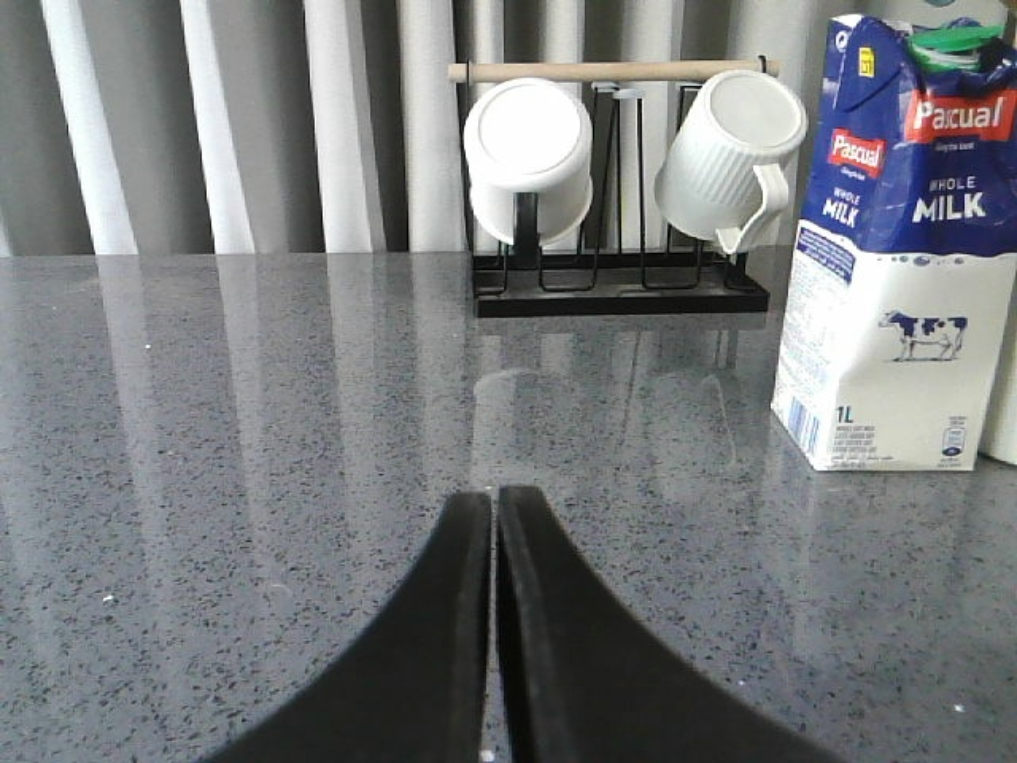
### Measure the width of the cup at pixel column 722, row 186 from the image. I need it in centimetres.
~8.3 cm

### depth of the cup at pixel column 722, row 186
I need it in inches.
~21.1 in

